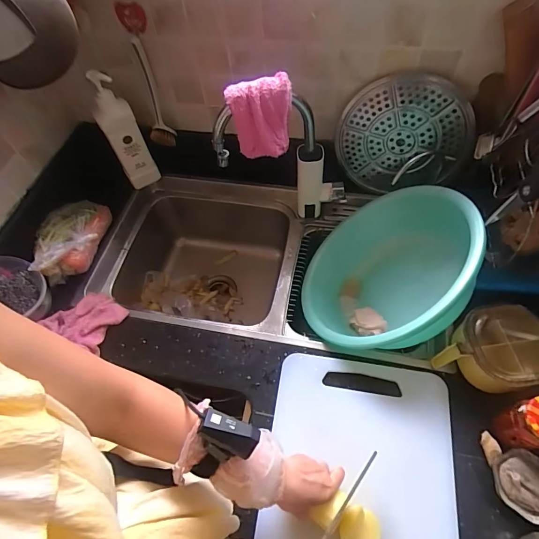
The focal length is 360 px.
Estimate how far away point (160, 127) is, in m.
0.793
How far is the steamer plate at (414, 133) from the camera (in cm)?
79.9
